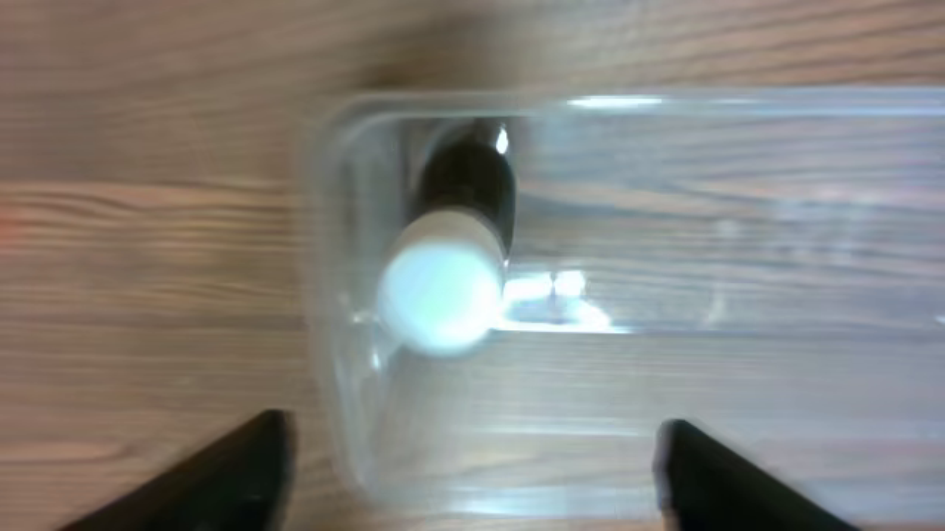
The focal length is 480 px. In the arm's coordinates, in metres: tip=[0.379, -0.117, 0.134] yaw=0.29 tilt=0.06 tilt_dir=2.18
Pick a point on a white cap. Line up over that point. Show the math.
White cap: at (445, 272)
Where the gripper would land: (475, 312)
Error right in the image ≈ -0.009 m
Error up in the image ≈ 0.012 m
Image right, in the arm's axes = (cos(yaw), sin(yaw)) = (cos(0.29), sin(0.29)) = (0.958, 0.286)
Image up, in the arm's axes = (-sin(yaw), cos(yaw)) = (-0.286, 0.958)
Move = error right × image right + error up × image up = -0.009 × (0.958, 0.286) + 0.012 × (-0.286, 0.958) = (-0.012, 0.009) m
Goal = tip + move = (0.379, -0.117) + (-0.012, 0.009) = (0.367, -0.108) m
Distance to move = √((-0.012)² + 0.009²) = 0.015 m
Already lined up (within 0.02 m)? 0.015 < 0.02, so yes
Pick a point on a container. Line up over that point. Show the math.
Container: at (724, 295)
Where the gripper would land: (475, 312)
Error right in the image ≈ 0.123 m
Error up in the image ≈ -0.037 m (measured parallel to the ground, though from here the point appears above the landing spot)
Image right, in the arm's axes = (cos(yaw), sin(yaw)) = (cos(0.29), sin(0.29)) = (0.958, 0.286)
Image up, in the arm's axes = (-sin(yaw), cos(yaw)) = (-0.286, 0.958)
Move = error right × image right + error up × image up = 0.123 × (0.958, 0.286) + (-0.037) × (-0.286, 0.958) = (0.128, 0.000) m
Goal = tip + move = (0.379, -0.117) + (0.128, 0.000) = (0.507, -0.117) m
Distance to move = √(0.128² + 0.000²) = 0.128 m
Already lined up (within 0.02 m)? 0.128 ≥ 0.02, so no
